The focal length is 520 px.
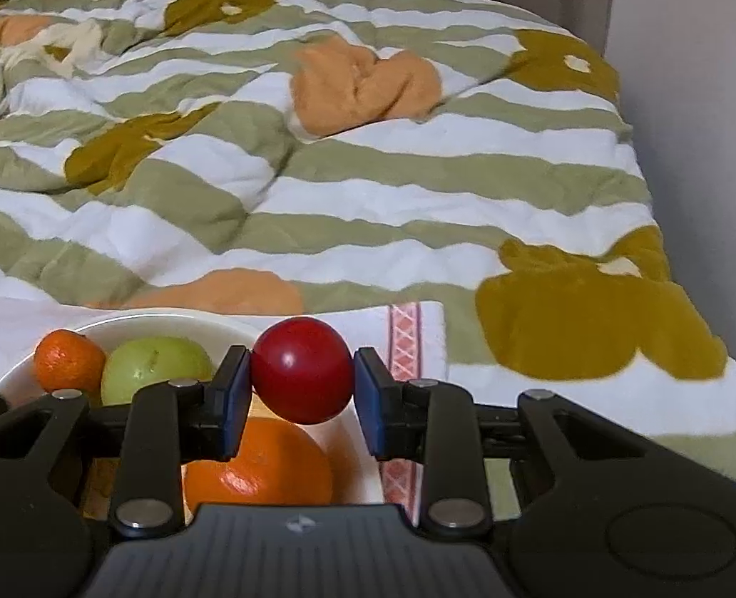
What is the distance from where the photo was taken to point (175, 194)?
544mm

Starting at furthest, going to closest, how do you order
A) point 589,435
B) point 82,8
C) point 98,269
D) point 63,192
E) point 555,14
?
point 555,14 > point 82,8 > point 63,192 > point 98,269 > point 589,435

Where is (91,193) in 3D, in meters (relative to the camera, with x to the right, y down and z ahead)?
(-0.354, -0.131, 0.610)

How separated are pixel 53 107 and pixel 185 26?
1.068 ft

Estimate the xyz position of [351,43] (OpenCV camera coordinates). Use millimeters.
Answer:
(-19, -406, 782)

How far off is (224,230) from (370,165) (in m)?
0.206

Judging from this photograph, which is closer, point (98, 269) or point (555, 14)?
point (98, 269)

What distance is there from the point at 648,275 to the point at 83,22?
1044mm

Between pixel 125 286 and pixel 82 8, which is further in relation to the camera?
pixel 82 8

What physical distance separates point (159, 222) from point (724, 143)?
77.4cm

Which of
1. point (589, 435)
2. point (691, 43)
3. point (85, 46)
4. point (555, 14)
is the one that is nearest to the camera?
point (589, 435)

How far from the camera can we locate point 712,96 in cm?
64.7

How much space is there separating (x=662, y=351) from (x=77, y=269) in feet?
1.782

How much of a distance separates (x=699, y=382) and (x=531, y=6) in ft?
3.586

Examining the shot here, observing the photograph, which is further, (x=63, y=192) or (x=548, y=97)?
(x=548, y=97)

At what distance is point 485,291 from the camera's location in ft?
1.495

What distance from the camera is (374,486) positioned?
0.204m

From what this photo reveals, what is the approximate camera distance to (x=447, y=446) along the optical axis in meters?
0.081

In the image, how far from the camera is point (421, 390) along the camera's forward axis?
0.354 feet

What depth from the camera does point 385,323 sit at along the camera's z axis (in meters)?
0.298

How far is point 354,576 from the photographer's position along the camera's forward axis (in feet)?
0.169

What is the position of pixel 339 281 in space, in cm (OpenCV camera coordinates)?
(-2.6, -1.6, 48.9)

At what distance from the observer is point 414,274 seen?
0.484m
